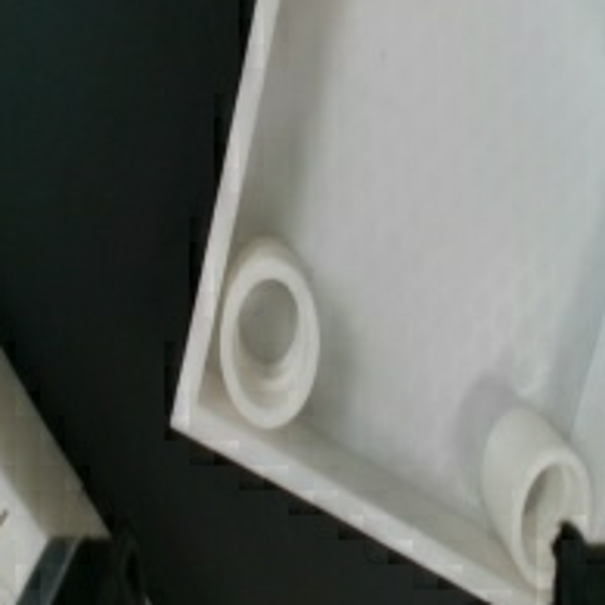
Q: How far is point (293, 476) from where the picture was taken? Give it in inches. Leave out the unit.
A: 6.5
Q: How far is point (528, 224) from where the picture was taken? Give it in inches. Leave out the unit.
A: 7.5
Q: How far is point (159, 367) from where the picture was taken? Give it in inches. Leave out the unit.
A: 7.3
